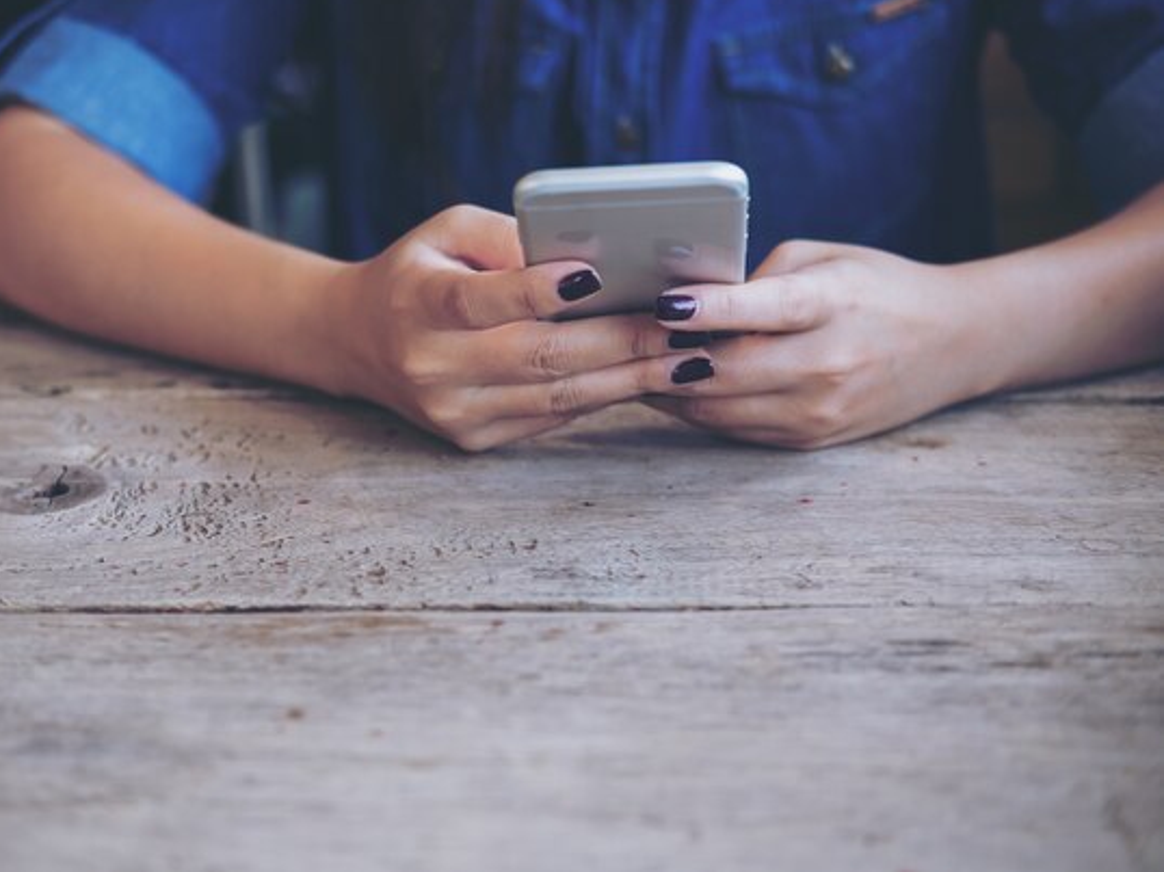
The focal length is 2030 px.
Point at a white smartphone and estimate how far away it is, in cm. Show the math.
Location: (639, 228)
Edges: (520, 226), (745, 228)
Apparent size = √((745 − 520)² + (228 − 226)²) = 225 px
True size ≈ 6.7 cm
Distance from the camera = focal length × true size / apparent size = 2030 × 6.7 / 225 = 60.4 cm
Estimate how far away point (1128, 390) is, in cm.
72.8
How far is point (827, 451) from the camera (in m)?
0.684
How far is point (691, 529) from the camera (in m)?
0.629
